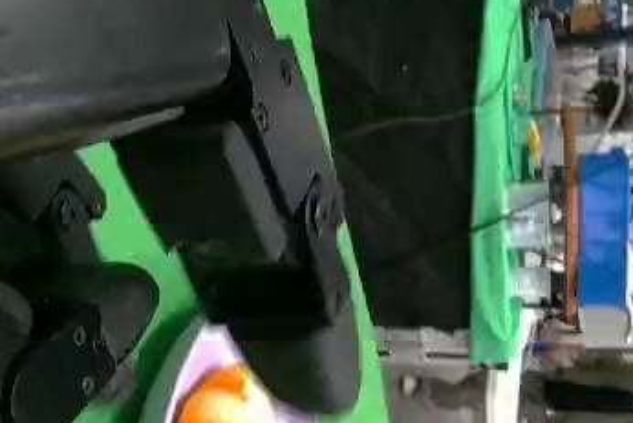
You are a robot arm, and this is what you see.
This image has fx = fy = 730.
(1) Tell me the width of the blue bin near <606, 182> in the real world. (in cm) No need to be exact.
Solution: 7cm
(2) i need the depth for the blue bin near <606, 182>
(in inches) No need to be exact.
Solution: 42in
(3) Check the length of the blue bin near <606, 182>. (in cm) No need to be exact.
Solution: 24cm
